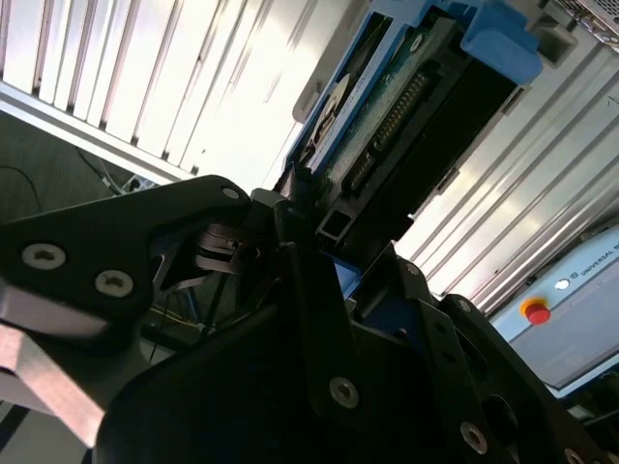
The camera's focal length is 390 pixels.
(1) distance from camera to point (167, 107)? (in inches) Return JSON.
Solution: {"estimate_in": 17.7}
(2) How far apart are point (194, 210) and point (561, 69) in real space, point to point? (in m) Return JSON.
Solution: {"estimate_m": 0.464}
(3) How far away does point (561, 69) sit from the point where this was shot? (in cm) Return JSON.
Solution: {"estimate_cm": 40.6}
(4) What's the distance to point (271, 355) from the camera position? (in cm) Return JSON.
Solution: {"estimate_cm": 7.4}
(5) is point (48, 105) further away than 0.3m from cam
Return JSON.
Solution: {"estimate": true}
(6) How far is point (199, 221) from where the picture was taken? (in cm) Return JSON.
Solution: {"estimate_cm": 9.6}
